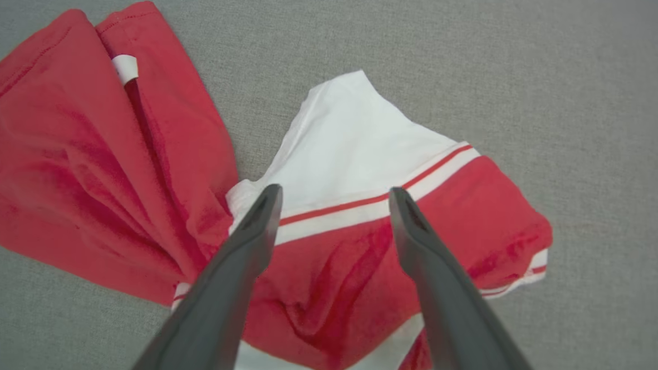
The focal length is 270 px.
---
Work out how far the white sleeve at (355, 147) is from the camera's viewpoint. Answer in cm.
18.5

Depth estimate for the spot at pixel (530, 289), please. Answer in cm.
17.9

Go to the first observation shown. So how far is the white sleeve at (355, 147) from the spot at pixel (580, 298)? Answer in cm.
18.8

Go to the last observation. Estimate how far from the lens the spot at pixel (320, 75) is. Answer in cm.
21.2

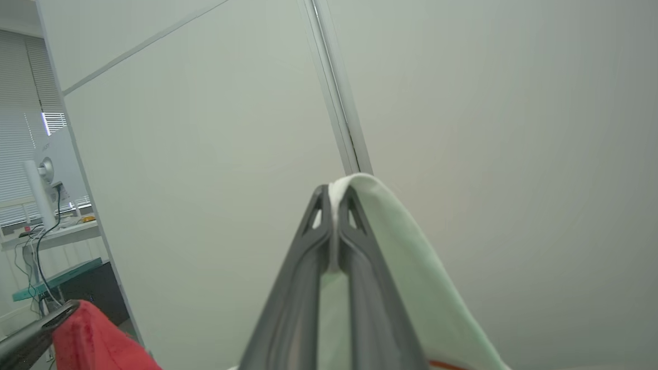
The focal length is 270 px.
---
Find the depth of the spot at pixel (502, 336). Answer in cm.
64.4

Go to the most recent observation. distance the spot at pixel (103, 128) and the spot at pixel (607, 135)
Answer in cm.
141.3

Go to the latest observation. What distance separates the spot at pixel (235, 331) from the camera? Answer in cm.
91.8

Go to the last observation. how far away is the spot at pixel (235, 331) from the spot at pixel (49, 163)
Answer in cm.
142.0

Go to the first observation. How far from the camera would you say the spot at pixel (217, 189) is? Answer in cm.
17.8

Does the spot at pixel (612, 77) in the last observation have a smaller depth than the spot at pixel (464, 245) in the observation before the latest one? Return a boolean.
false

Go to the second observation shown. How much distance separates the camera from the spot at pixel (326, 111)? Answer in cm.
68.5

